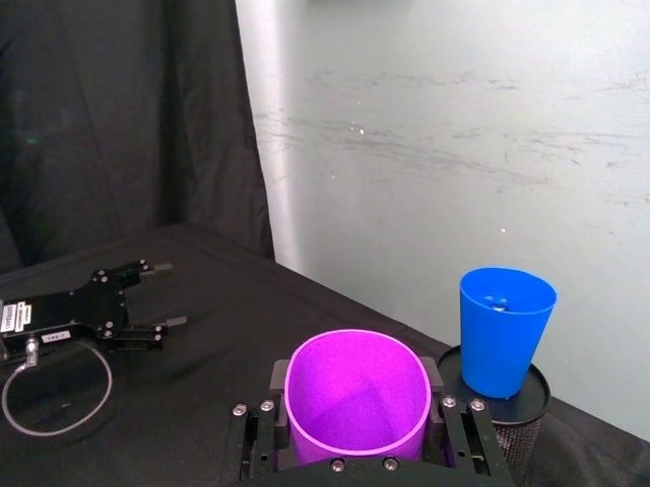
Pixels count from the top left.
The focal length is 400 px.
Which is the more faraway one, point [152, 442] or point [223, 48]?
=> Farther: point [223, 48]
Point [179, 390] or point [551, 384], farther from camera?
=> Probably point [551, 384].
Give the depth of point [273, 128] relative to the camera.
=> Point [273, 128] sits about 40.9 inches away.
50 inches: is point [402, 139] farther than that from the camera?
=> no
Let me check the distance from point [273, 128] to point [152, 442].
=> I get 32.5 inches.
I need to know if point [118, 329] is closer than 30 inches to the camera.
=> yes
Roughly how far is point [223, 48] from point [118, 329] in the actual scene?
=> About 27.8 inches.
